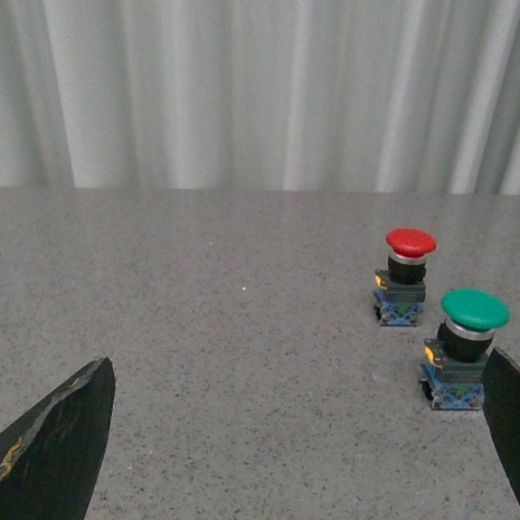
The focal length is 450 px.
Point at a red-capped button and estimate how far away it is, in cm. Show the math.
Position in the image: (410, 243)
Edge pixels: (387, 243), (435, 243)
Span in pixels = 435 - 387 = 48 px
True span ~ 3.6 cm
Depth = focal length * true span / span in pixels = 450 * 3.6 / 48 = 33.8 cm
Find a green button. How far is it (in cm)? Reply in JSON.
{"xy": [472, 308], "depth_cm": 26.3}
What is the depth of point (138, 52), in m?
0.61
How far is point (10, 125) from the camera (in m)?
0.65
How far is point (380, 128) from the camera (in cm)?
64.2
